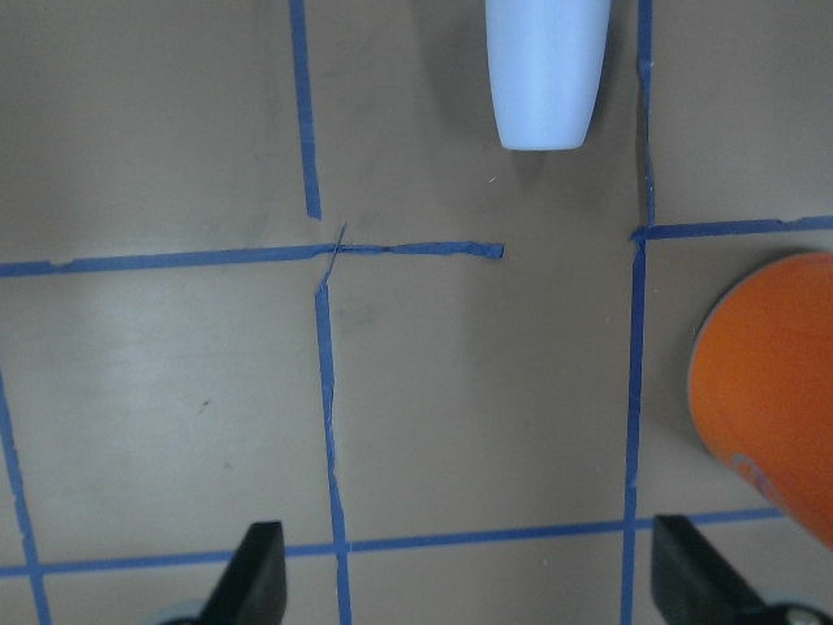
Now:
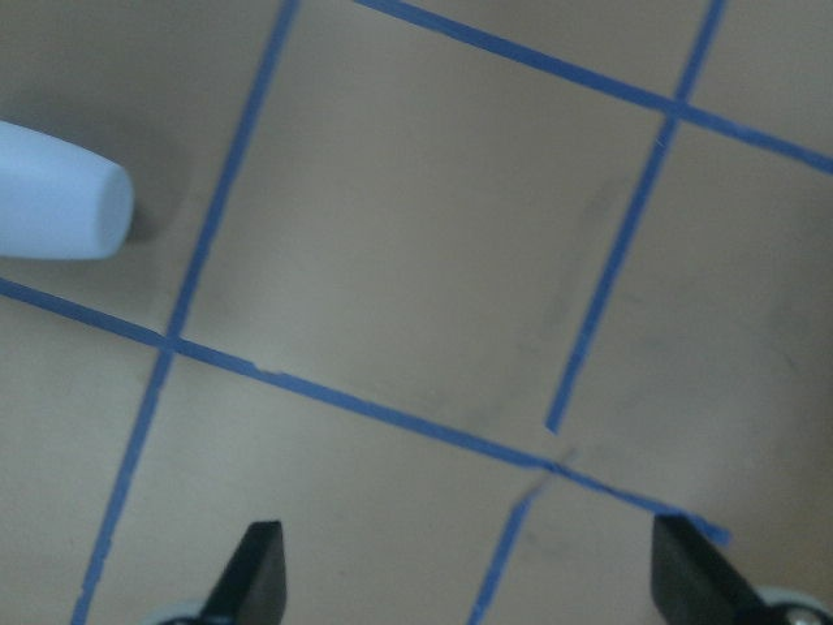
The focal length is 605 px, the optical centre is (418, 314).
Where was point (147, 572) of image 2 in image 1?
[96, 490]
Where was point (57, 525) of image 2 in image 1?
[5, 473]
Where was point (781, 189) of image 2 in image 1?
out of view
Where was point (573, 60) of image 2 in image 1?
out of view
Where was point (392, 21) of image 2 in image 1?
out of view
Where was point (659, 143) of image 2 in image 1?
out of view
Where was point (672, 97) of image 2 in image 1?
out of view
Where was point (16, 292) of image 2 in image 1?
out of view
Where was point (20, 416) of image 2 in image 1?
out of view
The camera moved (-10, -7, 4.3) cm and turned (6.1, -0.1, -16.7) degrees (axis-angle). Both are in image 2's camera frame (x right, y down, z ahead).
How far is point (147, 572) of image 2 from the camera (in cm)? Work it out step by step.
Same point in image 1: (96, 490)
Lens distortion: small
With the camera's turn undone = (96, 490) rotated by (-6.1, 0.1, 16.7) degrees = (41, 457)
Parallax in y = 457 − 572 = -115 px
Pixels from centre = 457 − 314 = 143 px
Depth = (focal length × move down − pixels from centre × move ahead) ÷ parallax = (605 × (-7) − 143 × 4.3) ÷ (-115) = (-4235 − 614.9) ÷ (-115) = -4849.9 ÷ (-115) = 42.2 cm
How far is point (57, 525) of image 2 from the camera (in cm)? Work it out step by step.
Same point in image 1: (5, 473)
Lens distortion: small
With the camera's turn undone = (5, 473) rotated by (-6.1, 0.1, 16.7) degrees = (-41, 413)
Parallax in y = 413 − 525 = -112 px
Pixels from centre = 413 − 314 = 99 px
Depth = (focal length × move down − pixels from centre × move ahead) ÷ parallax = (605 × (-7) − 99 × 4.3) ÷ (-112) = (-4235 − 425.7) ÷ (-112) = -4660.7 ÷ (-112) = 41.6 cm
